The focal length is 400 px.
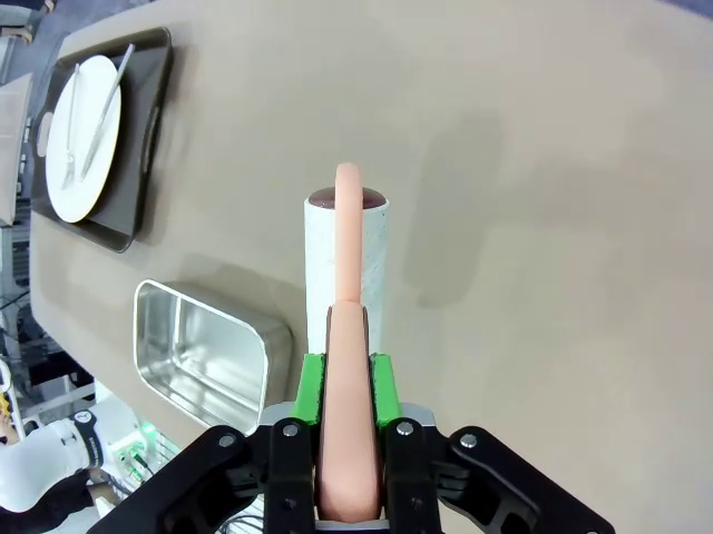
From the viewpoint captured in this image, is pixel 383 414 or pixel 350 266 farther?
pixel 350 266

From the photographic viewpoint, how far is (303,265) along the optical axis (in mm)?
360

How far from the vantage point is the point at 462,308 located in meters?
0.306

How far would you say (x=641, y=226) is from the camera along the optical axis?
0.244 meters

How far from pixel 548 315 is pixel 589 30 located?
228mm

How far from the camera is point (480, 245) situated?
29.6 centimetres

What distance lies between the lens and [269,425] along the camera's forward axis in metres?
0.107

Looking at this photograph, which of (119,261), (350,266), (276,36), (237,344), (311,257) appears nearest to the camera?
(350,266)

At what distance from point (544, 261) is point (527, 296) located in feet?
0.095

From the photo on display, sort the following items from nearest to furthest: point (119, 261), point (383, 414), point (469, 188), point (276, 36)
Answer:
point (383, 414) < point (469, 188) < point (276, 36) < point (119, 261)

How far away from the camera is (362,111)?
0.321 meters

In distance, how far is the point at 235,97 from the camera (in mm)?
373

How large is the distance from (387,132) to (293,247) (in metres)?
0.131

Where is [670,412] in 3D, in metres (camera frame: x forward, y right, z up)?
(0.241, 0.250, -0.112)

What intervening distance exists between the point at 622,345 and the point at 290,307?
28.8cm

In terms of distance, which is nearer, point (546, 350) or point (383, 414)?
point (383, 414)

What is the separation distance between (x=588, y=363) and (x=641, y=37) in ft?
0.862

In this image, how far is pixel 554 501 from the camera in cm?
7.6

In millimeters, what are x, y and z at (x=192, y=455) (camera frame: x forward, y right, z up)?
(88, -41, -46)

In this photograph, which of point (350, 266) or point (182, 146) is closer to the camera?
point (350, 266)

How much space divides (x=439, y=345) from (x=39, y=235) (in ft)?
2.460

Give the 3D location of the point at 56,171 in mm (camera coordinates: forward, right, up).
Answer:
(519, -499, 167)

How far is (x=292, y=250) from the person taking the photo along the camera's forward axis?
0.363 meters
